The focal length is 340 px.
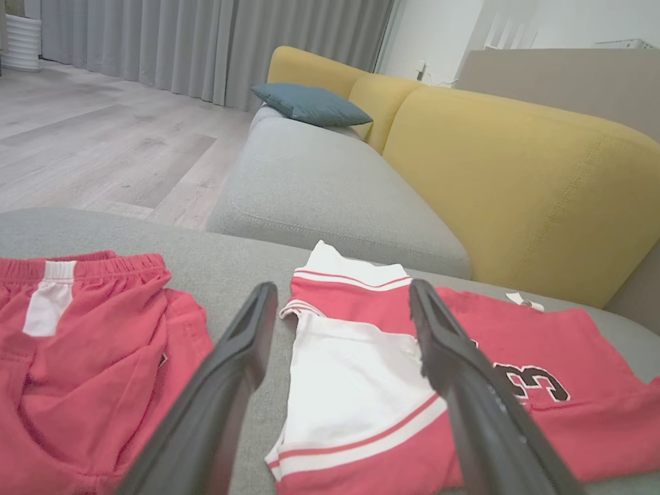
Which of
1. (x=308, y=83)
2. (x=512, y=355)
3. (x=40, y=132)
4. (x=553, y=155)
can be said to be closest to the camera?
(x=512, y=355)

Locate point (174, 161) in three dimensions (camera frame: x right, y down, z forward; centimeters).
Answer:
(-75.7, -41.8, 167.3)

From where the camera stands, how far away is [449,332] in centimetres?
8.0

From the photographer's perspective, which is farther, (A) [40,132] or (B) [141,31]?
(B) [141,31]

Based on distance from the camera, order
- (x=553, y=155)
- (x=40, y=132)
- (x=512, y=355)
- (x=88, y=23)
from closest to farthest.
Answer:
(x=512, y=355) < (x=553, y=155) < (x=40, y=132) < (x=88, y=23)

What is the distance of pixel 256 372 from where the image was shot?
0.266ft

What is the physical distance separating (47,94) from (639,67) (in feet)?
9.513

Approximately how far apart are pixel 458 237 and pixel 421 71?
1.746 metres

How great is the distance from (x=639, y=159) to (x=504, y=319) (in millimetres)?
453

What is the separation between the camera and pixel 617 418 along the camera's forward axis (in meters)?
0.277

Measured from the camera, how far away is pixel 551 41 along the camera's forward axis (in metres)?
1.472

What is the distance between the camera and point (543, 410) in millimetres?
278

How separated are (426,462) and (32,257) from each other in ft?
1.254

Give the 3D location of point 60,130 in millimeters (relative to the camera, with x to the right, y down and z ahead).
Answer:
(-1297, -565, 1628)

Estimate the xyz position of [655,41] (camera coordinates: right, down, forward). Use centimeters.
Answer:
(104.7, -66.7, 100.9)

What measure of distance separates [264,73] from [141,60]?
1.134 m

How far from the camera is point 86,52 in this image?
3115 mm

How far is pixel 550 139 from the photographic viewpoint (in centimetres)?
65.7

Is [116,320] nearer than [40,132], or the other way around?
[116,320]

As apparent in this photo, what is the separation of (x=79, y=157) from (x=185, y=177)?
41.8 cm

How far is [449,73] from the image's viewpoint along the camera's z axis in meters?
1.808

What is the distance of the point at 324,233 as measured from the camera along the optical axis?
629mm
